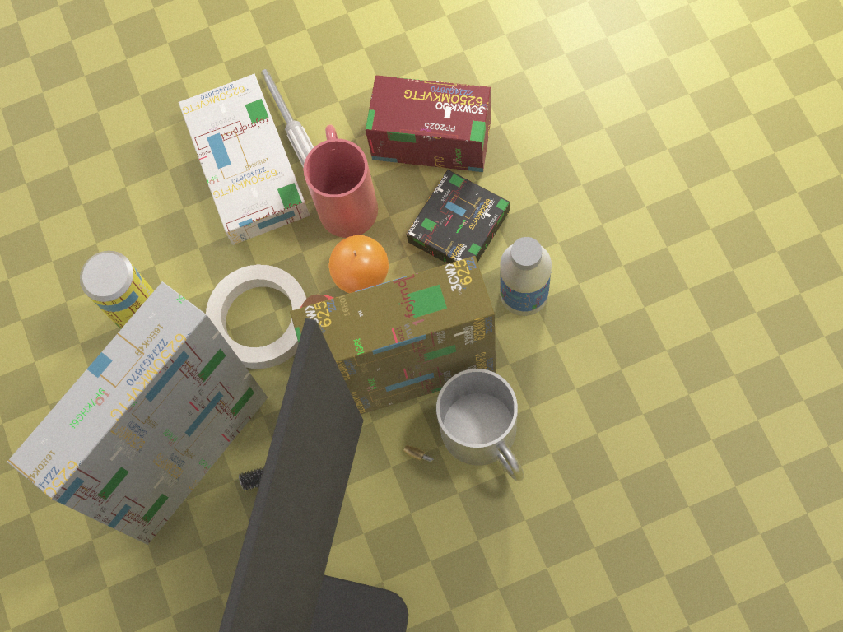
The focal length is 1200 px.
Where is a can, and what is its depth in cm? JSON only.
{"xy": [114, 285], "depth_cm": 116.9}
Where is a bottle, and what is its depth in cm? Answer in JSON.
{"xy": [524, 276], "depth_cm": 118.2}
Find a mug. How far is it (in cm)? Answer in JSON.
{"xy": [339, 176], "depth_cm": 131.0}
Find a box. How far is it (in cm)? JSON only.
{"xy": [407, 333], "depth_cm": 106.8}
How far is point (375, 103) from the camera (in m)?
1.280
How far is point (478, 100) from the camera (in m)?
1.274
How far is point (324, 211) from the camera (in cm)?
125.5
